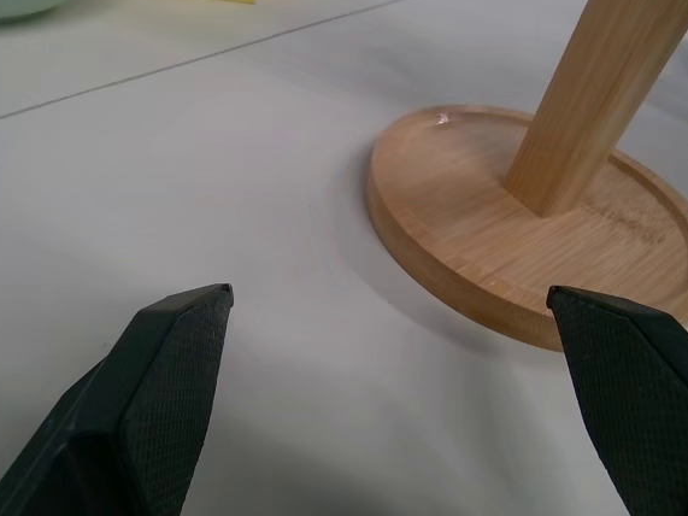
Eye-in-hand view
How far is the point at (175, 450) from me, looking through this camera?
Around 0.072 meters.
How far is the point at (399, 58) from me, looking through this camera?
0.298 meters, roughly.
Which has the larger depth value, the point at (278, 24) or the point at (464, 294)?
The point at (278, 24) sits farther back.
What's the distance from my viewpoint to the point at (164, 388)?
The point at (164, 388) sits about 0.069 meters away.
